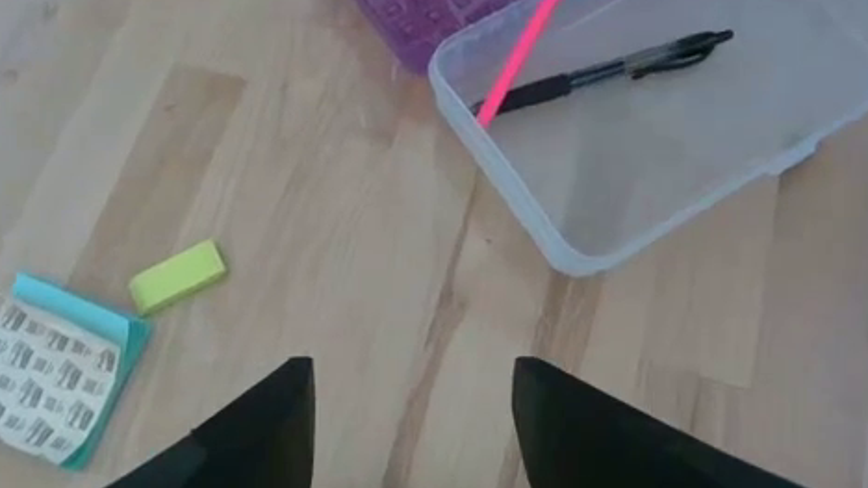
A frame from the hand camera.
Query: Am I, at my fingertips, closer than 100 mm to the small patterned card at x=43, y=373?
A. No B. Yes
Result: A
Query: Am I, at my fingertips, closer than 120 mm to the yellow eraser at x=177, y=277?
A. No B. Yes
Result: A
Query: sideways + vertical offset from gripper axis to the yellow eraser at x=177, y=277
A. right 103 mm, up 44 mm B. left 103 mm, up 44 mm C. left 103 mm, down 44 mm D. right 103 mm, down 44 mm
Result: C
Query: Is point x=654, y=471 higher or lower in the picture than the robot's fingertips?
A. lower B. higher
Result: A
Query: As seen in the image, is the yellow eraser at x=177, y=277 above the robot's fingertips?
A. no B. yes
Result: B
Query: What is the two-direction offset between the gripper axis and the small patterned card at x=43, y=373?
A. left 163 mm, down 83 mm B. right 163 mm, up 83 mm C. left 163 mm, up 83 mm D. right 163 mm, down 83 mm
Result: A
